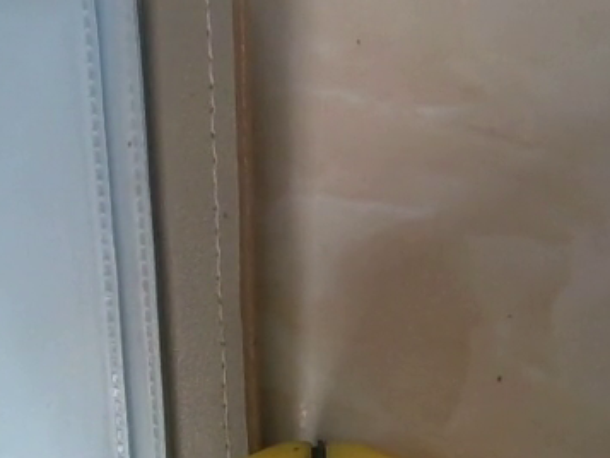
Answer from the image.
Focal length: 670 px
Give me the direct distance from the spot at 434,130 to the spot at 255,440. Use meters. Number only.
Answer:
0.049
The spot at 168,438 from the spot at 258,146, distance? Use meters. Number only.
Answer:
0.043
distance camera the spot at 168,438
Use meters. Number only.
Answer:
0.095
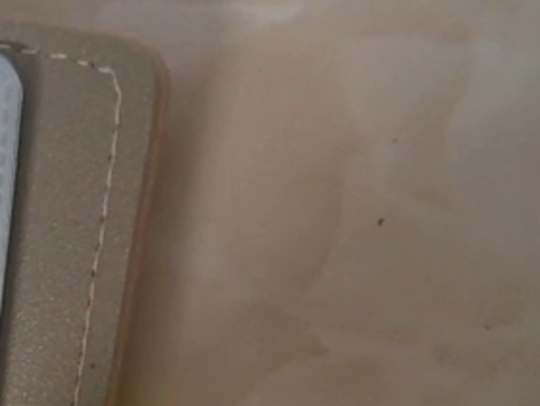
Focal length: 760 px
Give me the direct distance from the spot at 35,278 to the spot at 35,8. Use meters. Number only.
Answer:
0.029
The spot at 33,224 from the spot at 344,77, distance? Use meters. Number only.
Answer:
0.036
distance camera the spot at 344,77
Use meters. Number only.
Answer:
0.079
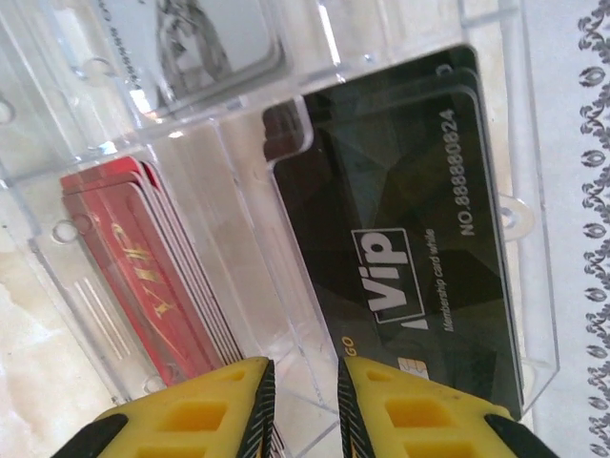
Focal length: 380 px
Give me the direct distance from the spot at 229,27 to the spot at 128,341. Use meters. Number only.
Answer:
0.120
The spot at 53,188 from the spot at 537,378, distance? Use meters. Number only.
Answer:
0.434
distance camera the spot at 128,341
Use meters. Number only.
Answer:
0.128
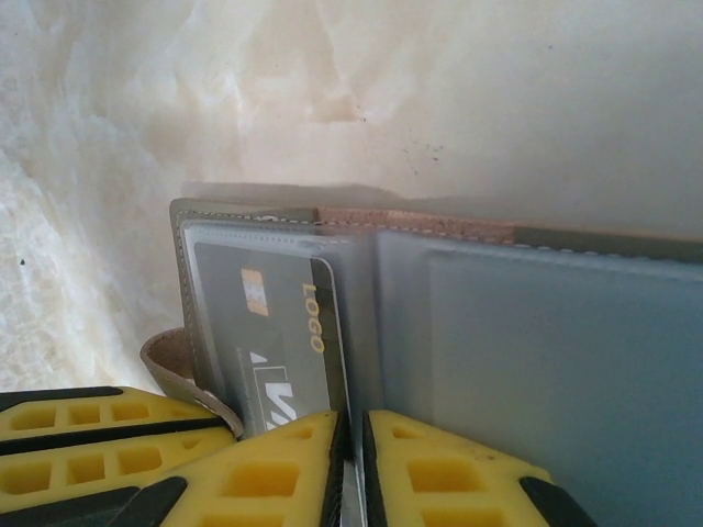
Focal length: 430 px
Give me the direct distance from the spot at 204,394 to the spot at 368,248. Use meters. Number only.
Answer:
0.080
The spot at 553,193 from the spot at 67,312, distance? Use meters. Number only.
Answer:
0.243
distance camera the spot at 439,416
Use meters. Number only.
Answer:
0.079
